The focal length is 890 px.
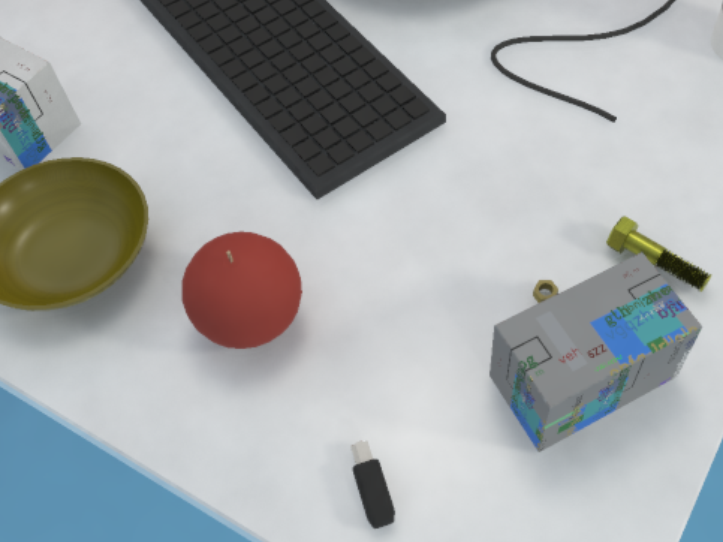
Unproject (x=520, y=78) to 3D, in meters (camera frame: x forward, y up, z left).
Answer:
(0.756, 0.166, -0.137)

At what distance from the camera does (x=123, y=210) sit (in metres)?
0.703

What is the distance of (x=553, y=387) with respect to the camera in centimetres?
52.8

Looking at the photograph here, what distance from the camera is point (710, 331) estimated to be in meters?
0.620

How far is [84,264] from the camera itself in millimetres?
689

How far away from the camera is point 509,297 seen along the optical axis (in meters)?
0.649

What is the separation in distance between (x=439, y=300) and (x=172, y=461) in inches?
8.48

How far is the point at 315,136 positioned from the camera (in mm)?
722

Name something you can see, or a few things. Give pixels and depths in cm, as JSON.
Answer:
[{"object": "bolt", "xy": [656, 253], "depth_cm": 63.6}, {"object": "bowl", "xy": [54, 234], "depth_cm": 70.6}]

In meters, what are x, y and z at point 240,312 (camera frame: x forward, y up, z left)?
(0.588, -0.027, 0.078)

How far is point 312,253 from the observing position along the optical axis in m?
0.683

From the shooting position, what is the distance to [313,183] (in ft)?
2.300

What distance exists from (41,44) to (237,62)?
0.190 m
